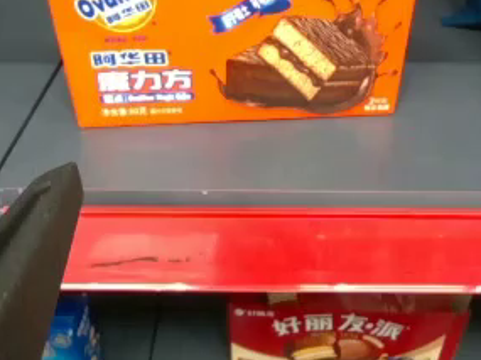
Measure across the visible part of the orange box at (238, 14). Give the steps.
Actual span ≈ 17.4 cm
Edges: (53, 19), (412, 11)
Apparent span = √((412 − 53)² + (19 − 11)²) = 359 px
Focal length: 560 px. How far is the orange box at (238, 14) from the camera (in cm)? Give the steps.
Depth = focal length × actual span ÷ apparent span = 560 × 17.4 ÷ 359 = 27.1 cm
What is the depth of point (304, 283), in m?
0.263
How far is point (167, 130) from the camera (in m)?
0.299
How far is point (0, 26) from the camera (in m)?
0.407
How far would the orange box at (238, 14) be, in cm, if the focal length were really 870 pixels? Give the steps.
Depth = focal length × actual span ÷ apparent span = 870 × 17.4 ÷ 359 = 42.2 cm
